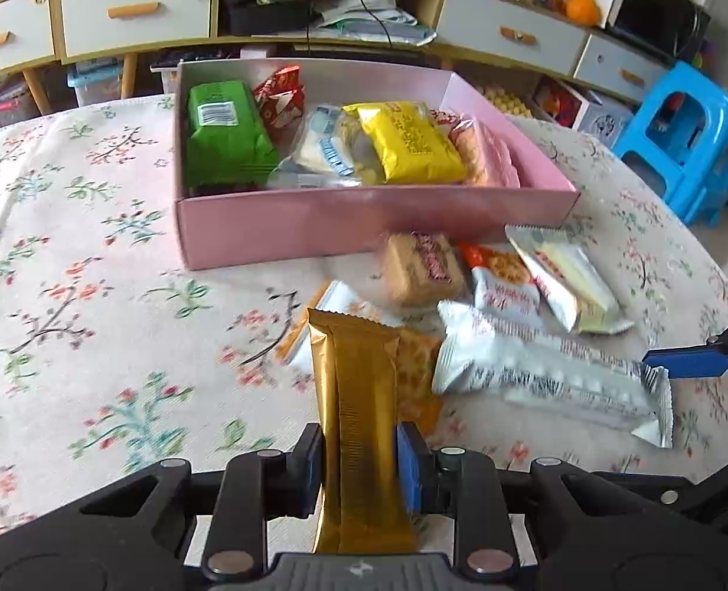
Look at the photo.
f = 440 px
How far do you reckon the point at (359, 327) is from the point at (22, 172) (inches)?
around 11.5 inches
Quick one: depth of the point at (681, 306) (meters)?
around 0.287 meters
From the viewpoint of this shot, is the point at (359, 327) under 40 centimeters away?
yes
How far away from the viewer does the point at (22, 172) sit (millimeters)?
around 251 millimeters
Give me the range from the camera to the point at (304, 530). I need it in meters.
around 0.140 meters
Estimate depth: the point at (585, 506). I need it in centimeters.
around 7.4 centimeters
